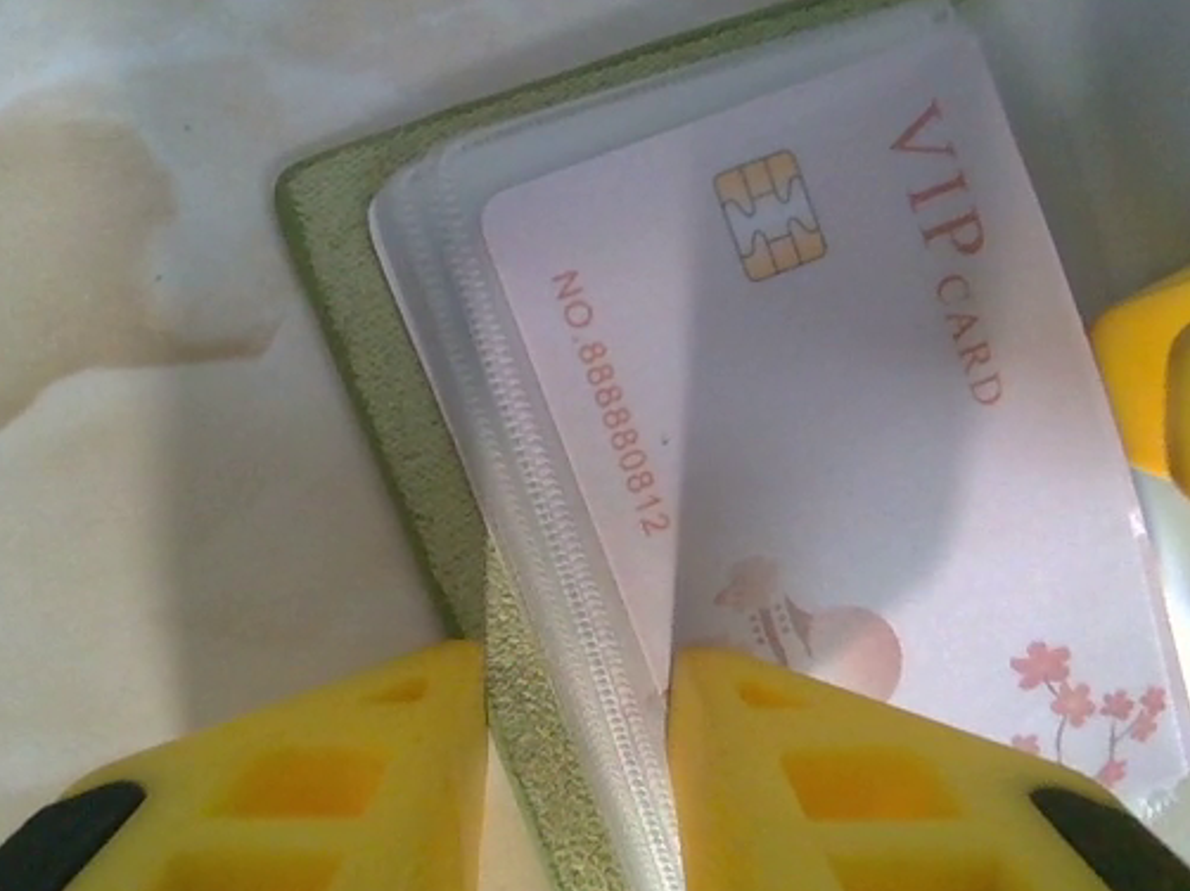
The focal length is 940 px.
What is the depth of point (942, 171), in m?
0.096
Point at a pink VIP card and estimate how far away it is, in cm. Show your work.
Pixel: (795, 313)
Edges: (614, 572), (1100, 390)
Span in the image = sqrt((1100 - 614)^2 + (572 - 390)^2) = 519 px
Physical span ≈ 5.6 cm
Depth = focal length * physical span / span in the image = 940 * 5.6 / 519 = 10.1 cm
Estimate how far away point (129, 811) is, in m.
0.061
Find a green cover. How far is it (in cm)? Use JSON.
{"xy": [325, 190], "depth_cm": 9.4}
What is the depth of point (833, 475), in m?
0.094
